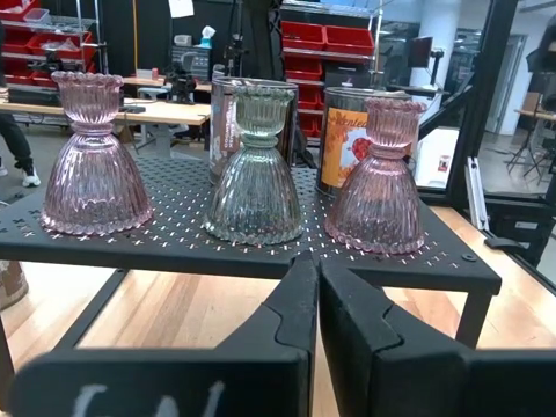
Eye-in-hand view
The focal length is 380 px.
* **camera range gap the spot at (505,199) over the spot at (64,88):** 55.1 cm
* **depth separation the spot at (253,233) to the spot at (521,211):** 52.4 cm
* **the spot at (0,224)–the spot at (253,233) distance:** 15.2 cm
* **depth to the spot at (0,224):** 22.6 cm
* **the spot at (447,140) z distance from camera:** 72.6 cm
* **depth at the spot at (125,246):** 21.5 cm
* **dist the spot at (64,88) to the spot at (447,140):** 68.7 cm
